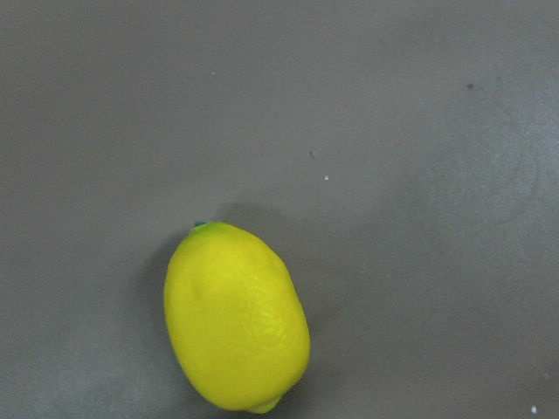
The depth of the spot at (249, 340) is 17.0 cm.
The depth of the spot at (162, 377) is 22.5 cm.
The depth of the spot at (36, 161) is 23.4 cm.
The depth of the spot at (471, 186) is 22.0 cm.
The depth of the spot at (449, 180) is 22.1 cm.
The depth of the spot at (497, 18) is 22.3 cm.
